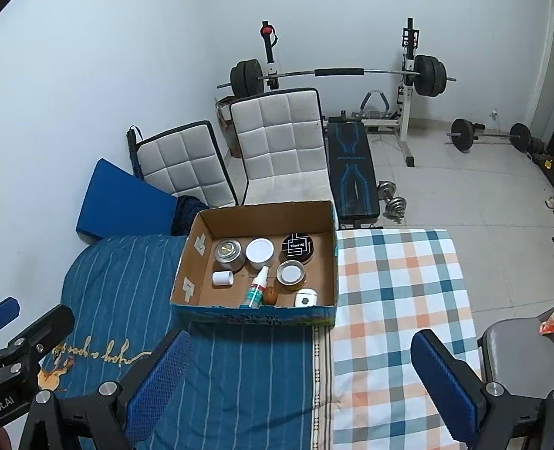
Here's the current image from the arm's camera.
Operator: What depth would a depth sensor at the camera report for the spot at pixel 424,410?
Robot: about 35.8 cm
Operator: Judging by depth only, is the spot at pixel 481,324 nearer to the viewer than the tiled floor at 455,203? Answer yes or no. If something is missing from the image, reply 'unknown'.
Robot: yes
